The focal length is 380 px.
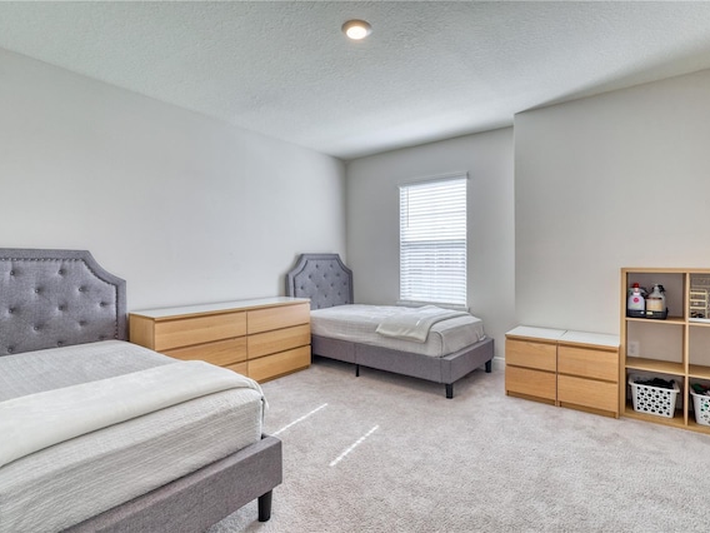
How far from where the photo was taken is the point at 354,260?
5.30 m

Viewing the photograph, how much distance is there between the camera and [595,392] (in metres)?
2.75

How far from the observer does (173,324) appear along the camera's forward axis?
2940 millimetres

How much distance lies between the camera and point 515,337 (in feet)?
10.2

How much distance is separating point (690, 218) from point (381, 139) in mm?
2941

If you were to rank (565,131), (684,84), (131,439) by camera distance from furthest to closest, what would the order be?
(565,131)
(684,84)
(131,439)

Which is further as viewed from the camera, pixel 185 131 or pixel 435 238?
pixel 435 238

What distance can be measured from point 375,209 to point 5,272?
12.0 feet

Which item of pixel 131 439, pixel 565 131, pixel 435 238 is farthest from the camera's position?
pixel 435 238

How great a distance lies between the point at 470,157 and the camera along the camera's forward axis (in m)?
4.18

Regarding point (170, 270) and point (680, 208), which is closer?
point (680, 208)

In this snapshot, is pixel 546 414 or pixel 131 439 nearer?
pixel 131 439

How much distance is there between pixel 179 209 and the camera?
3.54 metres

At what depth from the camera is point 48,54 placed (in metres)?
2.63

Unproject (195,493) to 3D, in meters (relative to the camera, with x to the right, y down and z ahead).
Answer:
(-0.59, 0.84, 1.43)

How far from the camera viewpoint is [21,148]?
8.73ft

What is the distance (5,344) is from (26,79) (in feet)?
5.91

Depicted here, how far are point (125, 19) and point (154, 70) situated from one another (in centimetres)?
63

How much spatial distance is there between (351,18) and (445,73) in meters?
0.92

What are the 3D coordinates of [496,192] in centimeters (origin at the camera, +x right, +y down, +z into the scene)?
(152, -80, 401)

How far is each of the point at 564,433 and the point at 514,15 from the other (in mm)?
2598

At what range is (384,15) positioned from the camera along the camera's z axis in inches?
83.9

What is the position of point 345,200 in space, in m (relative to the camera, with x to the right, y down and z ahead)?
(-0.12, -0.93, 5.36)
